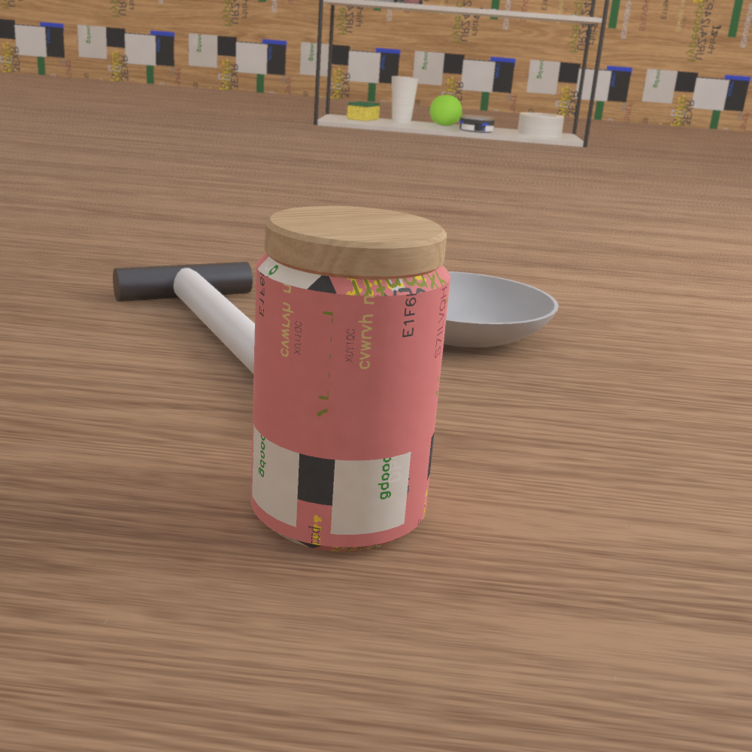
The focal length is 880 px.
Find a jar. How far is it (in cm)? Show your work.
Location: (347, 374)
Opposite edges: (346, 551), (354, 206)
Apparent size = sqrt((354 - 346)^2 + (551 - 206)^2) = 345 px
Physical size: about 15.3 cm
Depth = focal length * physical size / apparent size = 880 * 15.3 / 345 = 39.0 cm
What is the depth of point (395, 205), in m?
1.20
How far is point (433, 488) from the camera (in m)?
0.45
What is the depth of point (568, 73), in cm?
294.0
